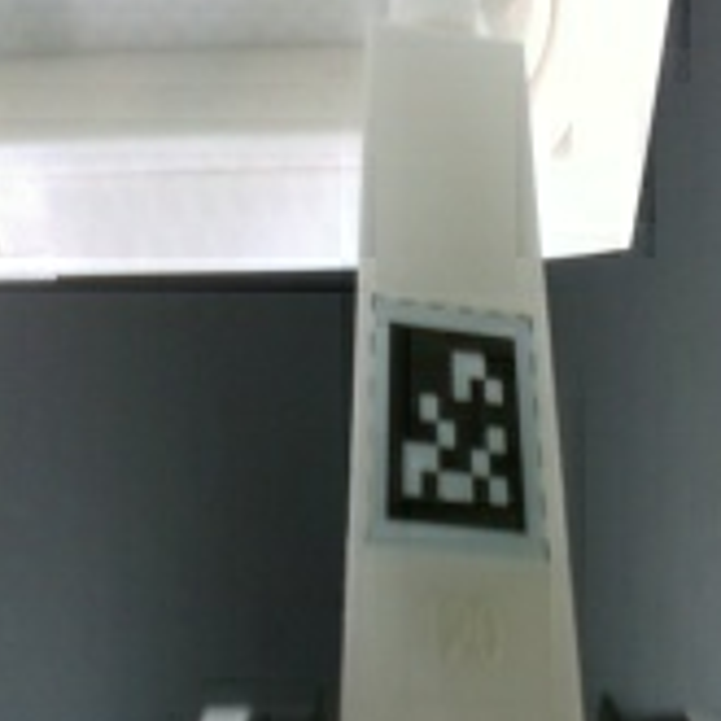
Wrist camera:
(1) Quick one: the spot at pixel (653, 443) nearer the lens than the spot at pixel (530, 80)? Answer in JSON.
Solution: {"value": false}
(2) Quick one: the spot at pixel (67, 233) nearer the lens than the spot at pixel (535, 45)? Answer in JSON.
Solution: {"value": false}
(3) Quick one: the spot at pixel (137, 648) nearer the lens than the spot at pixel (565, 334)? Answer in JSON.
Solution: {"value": false}
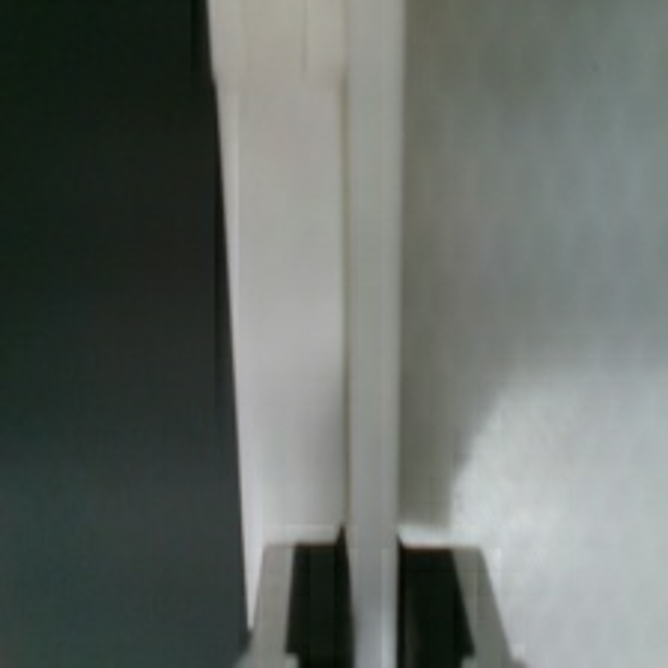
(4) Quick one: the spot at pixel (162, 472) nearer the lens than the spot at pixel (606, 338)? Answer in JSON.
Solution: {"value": false}
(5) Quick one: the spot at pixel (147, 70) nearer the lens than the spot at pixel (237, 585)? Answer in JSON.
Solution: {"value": true}
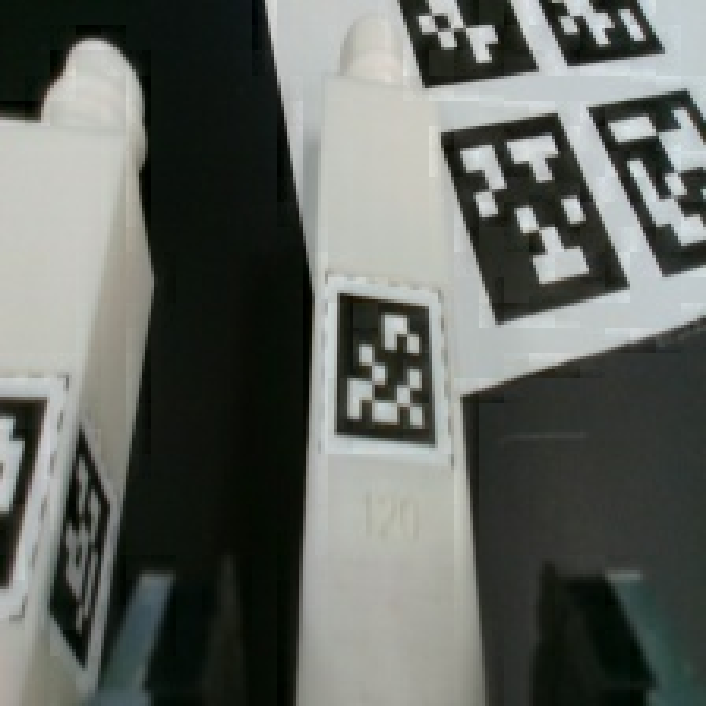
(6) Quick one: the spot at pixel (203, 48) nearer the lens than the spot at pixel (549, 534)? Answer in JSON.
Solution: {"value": false}
